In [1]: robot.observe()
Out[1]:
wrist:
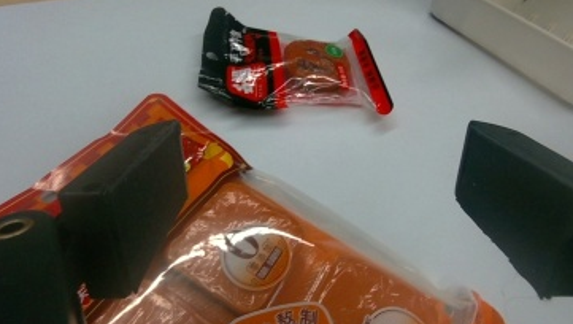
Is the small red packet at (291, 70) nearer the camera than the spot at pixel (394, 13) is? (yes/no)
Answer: yes
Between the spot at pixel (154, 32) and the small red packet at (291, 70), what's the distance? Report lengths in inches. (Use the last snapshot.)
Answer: The Euclidean distance from the spot at pixel (154, 32) to the small red packet at (291, 70) measures 5.4 in.
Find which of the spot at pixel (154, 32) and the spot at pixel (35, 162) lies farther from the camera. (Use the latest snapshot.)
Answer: Looking at the spot at pixel (154, 32) and the spot at pixel (35, 162), the one further back is the spot at pixel (154, 32).
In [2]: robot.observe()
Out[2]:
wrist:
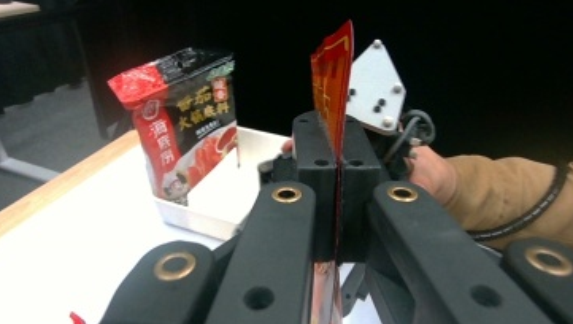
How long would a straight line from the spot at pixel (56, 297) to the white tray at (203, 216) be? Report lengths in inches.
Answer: The straight-line distance between the spot at pixel (56, 297) and the white tray at (203, 216) is 6.7 in.
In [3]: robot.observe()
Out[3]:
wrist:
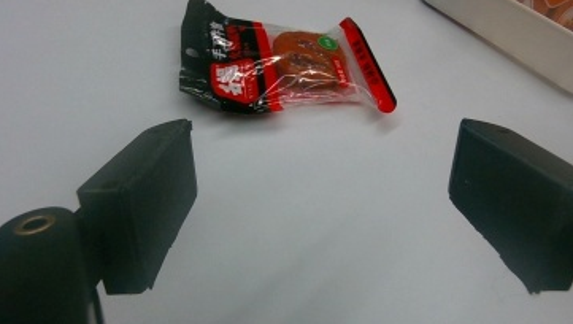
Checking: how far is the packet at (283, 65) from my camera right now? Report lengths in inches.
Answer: The packet at (283, 65) lies at roughly 9.9 in from the camera.
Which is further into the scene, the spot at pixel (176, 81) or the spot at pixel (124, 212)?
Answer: Of the spot at pixel (176, 81) and the spot at pixel (124, 212), the one sitting further away is the spot at pixel (176, 81).
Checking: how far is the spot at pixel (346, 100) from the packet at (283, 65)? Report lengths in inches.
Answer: The spot at pixel (346, 100) and the packet at (283, 65) are 2.1 in apart.
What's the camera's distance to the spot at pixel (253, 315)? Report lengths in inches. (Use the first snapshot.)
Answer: The camera is separated from the spot at pixel (253, 315) by 6.3 in.
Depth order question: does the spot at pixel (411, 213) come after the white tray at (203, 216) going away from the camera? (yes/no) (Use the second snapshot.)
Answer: no
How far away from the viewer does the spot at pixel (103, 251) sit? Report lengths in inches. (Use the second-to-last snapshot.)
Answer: Along the camera's viewing axis, the spot at pixel (103, 251) is 17.1 in out.
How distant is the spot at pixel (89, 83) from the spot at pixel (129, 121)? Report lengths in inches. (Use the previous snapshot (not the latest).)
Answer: Straight-line distance, the spot at pixel (129, 121) to the spot at pixel (89, 83): 8.5 in.
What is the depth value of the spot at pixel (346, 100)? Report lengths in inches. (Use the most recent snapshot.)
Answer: The distance between the lens and the spot at pixel (346, 100) is 10.2 in.
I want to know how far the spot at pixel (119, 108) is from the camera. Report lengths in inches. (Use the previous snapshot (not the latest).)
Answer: The spot at pixel (119, 108) is at a depth of 61.3 in.
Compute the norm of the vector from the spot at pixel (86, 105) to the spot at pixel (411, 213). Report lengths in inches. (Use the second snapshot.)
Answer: A straight line from the spot at pixel (86, 105) to the spot at pixel (411, 213) would be 100.8 in long.
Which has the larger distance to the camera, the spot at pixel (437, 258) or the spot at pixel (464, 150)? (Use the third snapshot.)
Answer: As for the spot at pixel (437, 258) and the spot at pixel (464, 150), the farther away is the spot at pixel (437, 258).
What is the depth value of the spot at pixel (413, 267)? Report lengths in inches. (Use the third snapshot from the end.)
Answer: The spot at pixel (413, 267) has a depth from the camera of 8.1 in.
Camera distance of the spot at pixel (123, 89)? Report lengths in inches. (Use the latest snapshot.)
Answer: The spot at pixel (123, 89) is at a depth of 9.4 in.
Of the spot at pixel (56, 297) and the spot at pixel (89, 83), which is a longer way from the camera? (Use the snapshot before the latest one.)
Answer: For the spot at pixel (56, 297) versus the spot at pixel (89, 83), the deeper object is the spot at pixel (89, 83).
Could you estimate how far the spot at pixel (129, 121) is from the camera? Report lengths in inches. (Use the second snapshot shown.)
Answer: The depth of the spot at pixel (129, 121) is 61.4 in.
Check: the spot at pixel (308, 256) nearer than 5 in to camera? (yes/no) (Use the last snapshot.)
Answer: no
